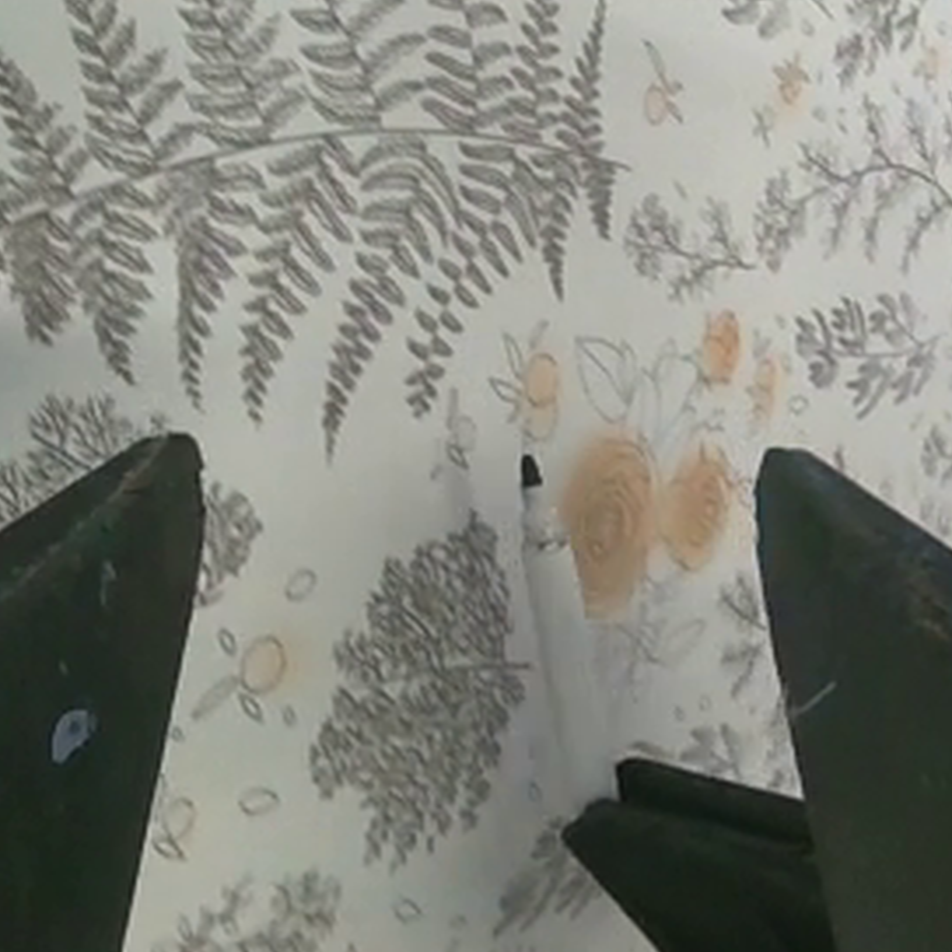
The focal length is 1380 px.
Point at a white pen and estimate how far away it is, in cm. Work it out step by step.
Position in the image: (579, 778)
Edges: (551, 506), (584, 802)
Span in the image = √((584 − 551)² + (802 − 506)²) = 298 px
Physical span ≈ 5.7 cm
Distance = focal length × physical span ÷ span in the image = 1380 × 5.7 ÷ 298 = 26.4 cm
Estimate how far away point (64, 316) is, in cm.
18.1
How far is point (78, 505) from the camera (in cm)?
12.1
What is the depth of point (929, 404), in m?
0.44
